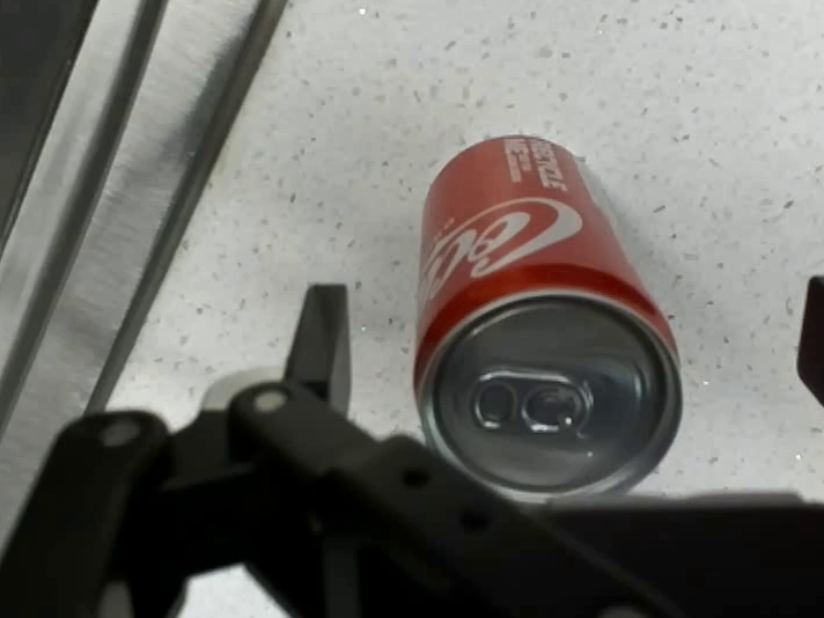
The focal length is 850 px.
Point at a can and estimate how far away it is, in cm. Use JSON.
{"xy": [544, 357], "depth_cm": 17.6}
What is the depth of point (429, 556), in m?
0.082
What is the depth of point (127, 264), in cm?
27.5
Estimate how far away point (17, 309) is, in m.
0.283
